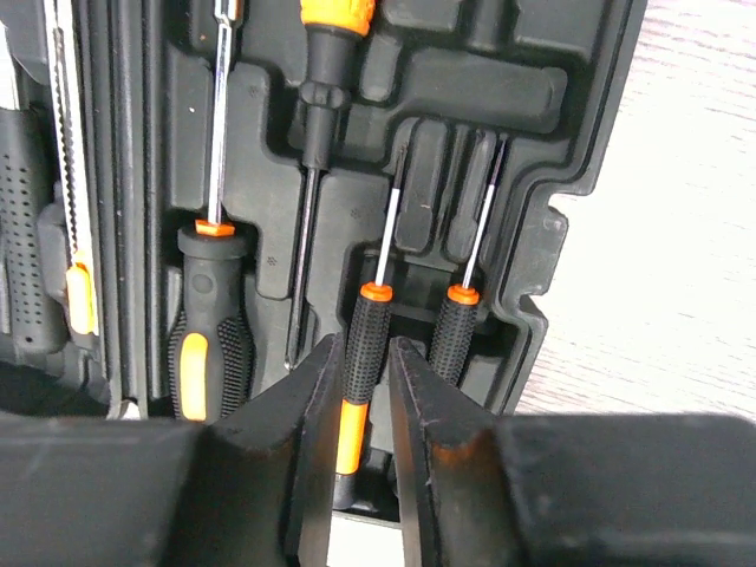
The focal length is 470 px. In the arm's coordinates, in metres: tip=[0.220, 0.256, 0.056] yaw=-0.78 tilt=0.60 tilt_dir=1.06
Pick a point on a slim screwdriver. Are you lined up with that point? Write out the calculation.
Slim screwdriver: at (364, 337)
Going straight down, the gripper lands at: (374, 324)
Gap right in the picture ≈ -0.004 m
Gap up in the picture ≈ -0.006 m
Picture right, in the arm's axes = (cos(yaw), sin(yaw)) = (cos(-0.78), sin(-0.78)) = (0.711, -0.703)
Picture up, in the arm's axes = (-sin(yaw), cos(yaw)) = (0.703, 0.711)
Move = gap right * picture right + gap up * picture up = -0.004 * (0.711, -0.703) + (-0.006) * (0.703, 0.711) = (-0.007, -0.001) m
Goal = tip + move = (0.220, 0.256) + (-0.007, -0.001) = (0.213, 0.255) m
Length of the move = sqrt((-0.007)^2 + (-0.001)^2) = 0.007 m
Lined up (within 0.02 m)? 0.007 < 0.02, so yes
